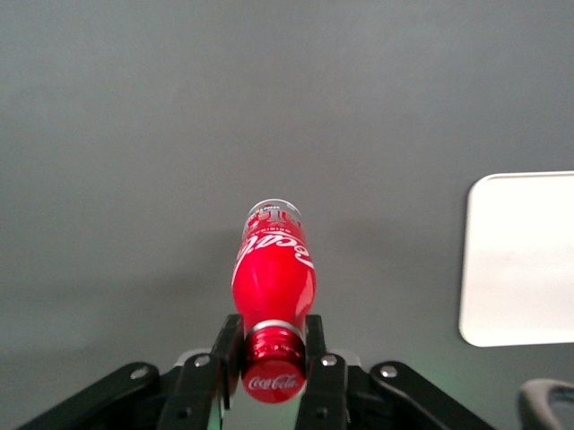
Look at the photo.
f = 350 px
A straight line from the bottle @ (274, 274) to the tray @ (520, 259) would be 0.490 meters long.
The bottle @ (274, 274) appears at a camera distance of 0.173 meters.
The tray @ (520, 259) lies at roughly 0.513 meters from the camera.
The distance from the camera to the point at (158, 200) is 0.472 meters.
From the point at (39, 303) to the point at (110, 262) it is 0.124 meters.
The point at (56, 401) sits 0.526 meters from the camera.
In the real scene, the point at (506, 381) and the point at (247, 415) are separated by 0.422 meters, point to point.
